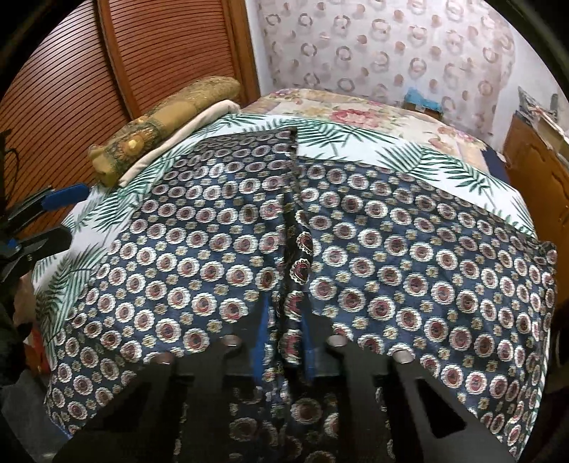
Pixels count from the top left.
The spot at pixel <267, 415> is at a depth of ten centimetres.
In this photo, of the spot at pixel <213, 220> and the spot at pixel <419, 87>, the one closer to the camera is the spot at pixel <213, 220>.
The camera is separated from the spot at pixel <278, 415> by ten centimetres.
